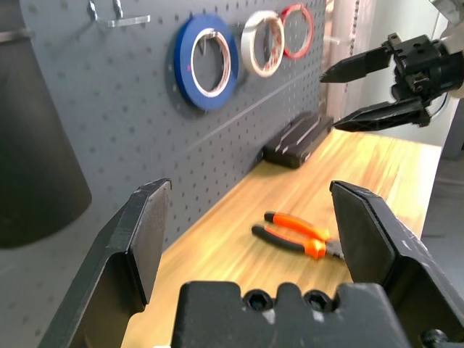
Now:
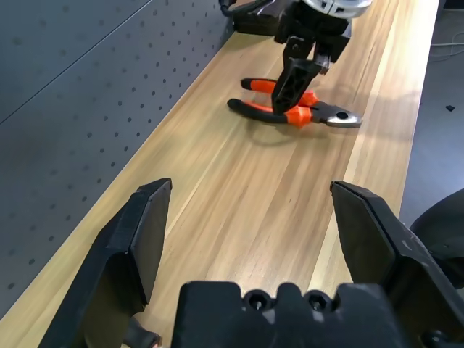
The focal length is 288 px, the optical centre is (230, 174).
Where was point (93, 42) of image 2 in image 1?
[150, 170]
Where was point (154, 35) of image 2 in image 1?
[196, 164]
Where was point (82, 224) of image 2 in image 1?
hidden
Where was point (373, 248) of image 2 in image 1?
on the gripper
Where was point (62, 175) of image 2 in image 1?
hidden
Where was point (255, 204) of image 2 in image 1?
hidden
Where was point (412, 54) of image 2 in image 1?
[413, 204]
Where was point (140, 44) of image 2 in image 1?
[184, 171]
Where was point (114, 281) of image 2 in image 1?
on the gripper
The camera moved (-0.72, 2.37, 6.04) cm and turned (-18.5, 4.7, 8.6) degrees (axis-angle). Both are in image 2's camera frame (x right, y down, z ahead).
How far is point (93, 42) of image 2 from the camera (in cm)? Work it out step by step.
Match in image 1: (150, 170)
Lens distortion: small
With the camera's turn undone = (150, 170) rotated by (18.5, -4.7, -8.6) degrees = (112, 87)
Parallax in y = 87 - 42 = 45 px
Pixels from centre = 87 - 174 = -87 px
Depth = (focal length * move down - pixels from centre * move ahead) / parallax = (288 * 2.37 - (-87) * 6.04) / 45 = (682.56 - (-525.48)) / 45 = 1208.04 / 45 = 26.8 cm
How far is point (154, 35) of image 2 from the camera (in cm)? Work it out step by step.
Match in image 1: (196, 164)
Lens distortion: small
With the camera's turn undone = (196, 164) rotated by (18.5, -4.7, -8.6) degrees = (160, 74)
Parallax in y = 74 - 35 = 39 px
Pixels from centre = 74 - 174 = -100 px
Depth = (focal length * move down - pixels from centre * move ahead) / parallax = (288 * 2.37 - (-100) * 6.04) / 39 = (682.56 - (-604)) / 39 = 1286.56 / 39 = 33.0 cm
